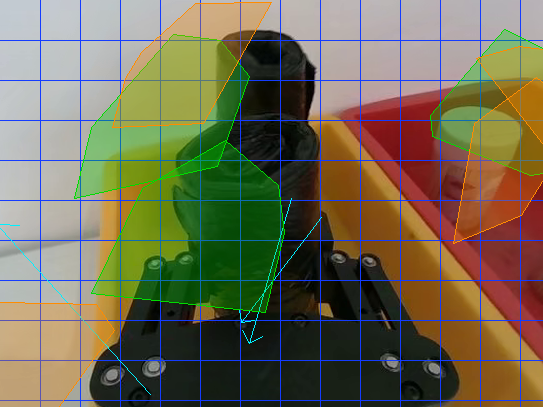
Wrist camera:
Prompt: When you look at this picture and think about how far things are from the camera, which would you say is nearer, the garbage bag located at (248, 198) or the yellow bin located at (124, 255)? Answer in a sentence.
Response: Depth-wise, of the garbage bag located at (248, 198) and the yellow bin located at (124, 255), the nearer is the garbage bag.

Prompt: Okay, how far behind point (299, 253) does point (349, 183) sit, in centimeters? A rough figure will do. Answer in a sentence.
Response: Along the optical axis, point (349, 183) is offset behind point (299, 253) by 15 cm.

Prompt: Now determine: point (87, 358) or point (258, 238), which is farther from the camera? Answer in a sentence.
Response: Looking at point (87, 358) and point (258, 238), the one further back is point (87, 358).

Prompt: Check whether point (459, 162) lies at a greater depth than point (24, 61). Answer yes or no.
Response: yes

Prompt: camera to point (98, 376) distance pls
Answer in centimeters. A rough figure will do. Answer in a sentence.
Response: By my estimate, point (98, 376) is 10 cm from the camera.

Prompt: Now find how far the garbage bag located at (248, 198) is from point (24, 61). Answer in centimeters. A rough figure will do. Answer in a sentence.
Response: The direct distance between point (24, 61) and the garbage bag located at (248, 198) works out to 18 cm.

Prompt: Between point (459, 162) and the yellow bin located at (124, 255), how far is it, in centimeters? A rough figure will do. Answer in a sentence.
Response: The distance of the yellow bin located at (124, 255) from point (459, 162) is about 23 cm.

